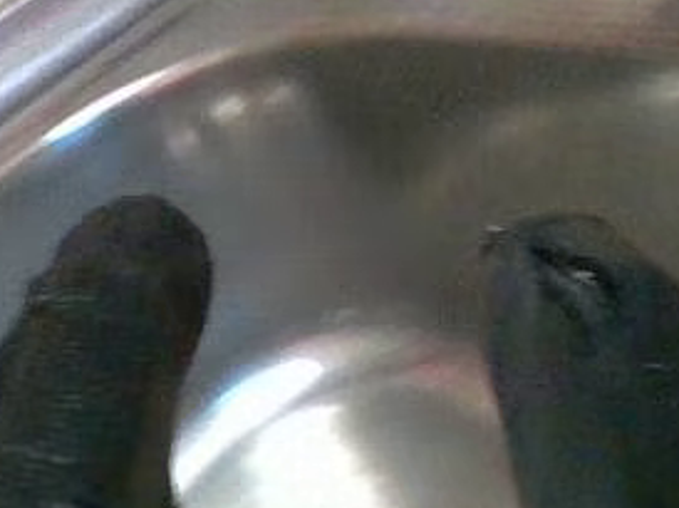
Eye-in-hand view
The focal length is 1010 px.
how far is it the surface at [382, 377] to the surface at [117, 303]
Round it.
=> Best guess: 33 centimeters.
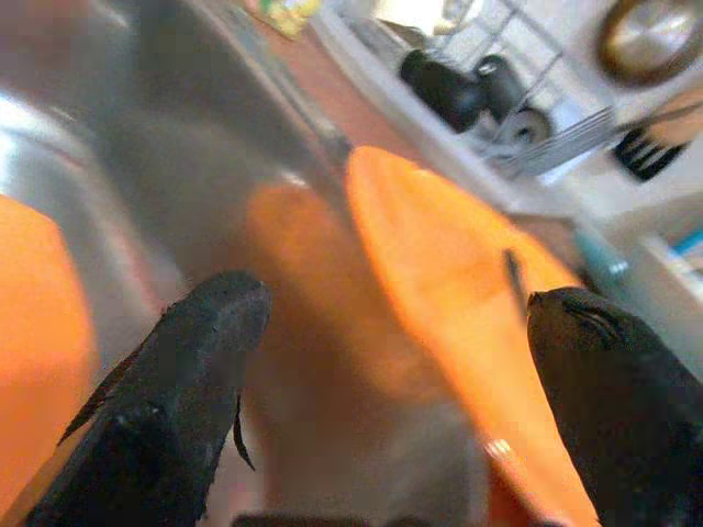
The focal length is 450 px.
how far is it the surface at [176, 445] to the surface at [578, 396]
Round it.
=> Best guess: 7 centimeters.
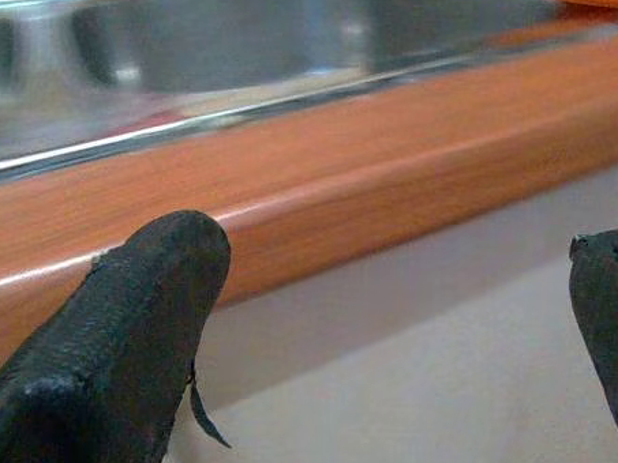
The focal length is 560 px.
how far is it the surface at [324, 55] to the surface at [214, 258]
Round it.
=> Best guess: 60 centimeters.
